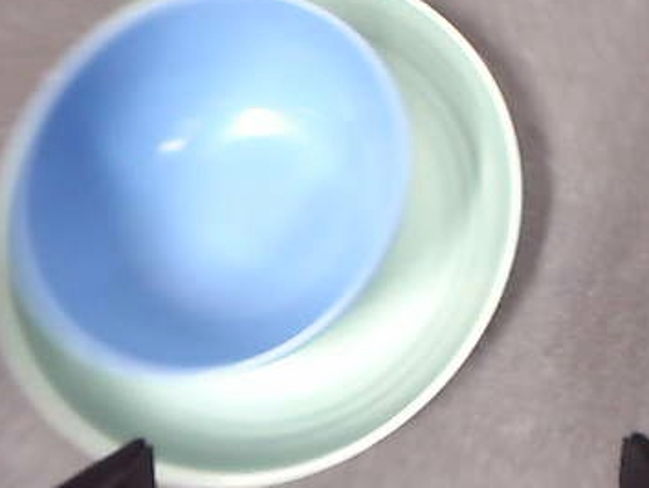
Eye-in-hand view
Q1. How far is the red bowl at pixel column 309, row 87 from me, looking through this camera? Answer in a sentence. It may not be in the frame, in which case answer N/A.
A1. N/A

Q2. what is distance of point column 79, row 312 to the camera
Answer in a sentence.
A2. Seen from the camera, point column 79, row 312 lies at a depth of 288 mm.

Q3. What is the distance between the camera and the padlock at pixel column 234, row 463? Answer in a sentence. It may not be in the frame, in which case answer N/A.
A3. N/A

